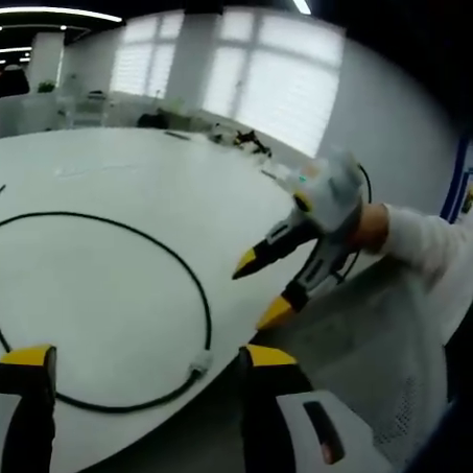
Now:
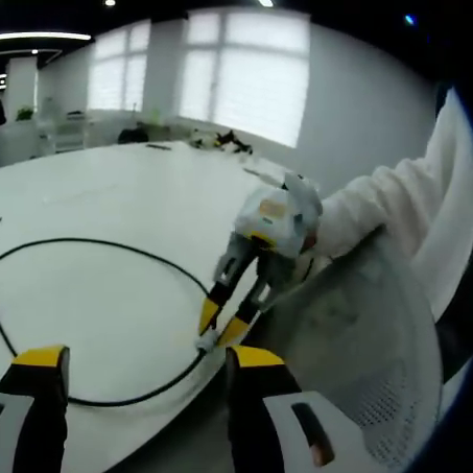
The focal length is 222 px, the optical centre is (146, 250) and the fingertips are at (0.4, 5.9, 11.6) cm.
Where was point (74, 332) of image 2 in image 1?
[65, 315]
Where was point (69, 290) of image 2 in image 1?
[66, 268]
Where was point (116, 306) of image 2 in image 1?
[114, 293]
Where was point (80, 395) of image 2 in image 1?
[68, 393]
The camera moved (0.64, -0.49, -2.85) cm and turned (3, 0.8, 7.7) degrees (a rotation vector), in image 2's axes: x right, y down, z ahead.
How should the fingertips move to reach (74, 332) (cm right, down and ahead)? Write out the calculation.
Match in image 1: (65, 315)
Lens distortion: too large to triangulate
Depth by eye ≈ 27.6 cm
Right of the camera ≈ -9.8 cm
Down from the camera ≈ 11.2 cm
Offset = (right, down, depth) − fingertips = (-9.8, 11.2, 27.6) − (0.4, 5.9, 11.6) = (-10.2, 5.3, 16.0) cm
Between the fingers? no
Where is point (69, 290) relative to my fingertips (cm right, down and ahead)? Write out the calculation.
Match in image 1: (66, 268)
Lens distortion: small
Corrected for the turn = (66, 268) rotated by (-3, -0.8, -7.7) degrees = (66, 291)
Disparity in x = 66 − 69 = -3 px, too small to triangulate
Depth by eye ≈ 33.6 cm
Right of the camera ≈ -12.3 cm
Down from the camera ≈ 6.5 cm
Offset = (right, down, depth) − fingertips = (-12.3, 6.5, 33.6) − (0.4, 5.9, 11.6) = (-12.7, 0.6, 22.0) cm
Between the fingers? no
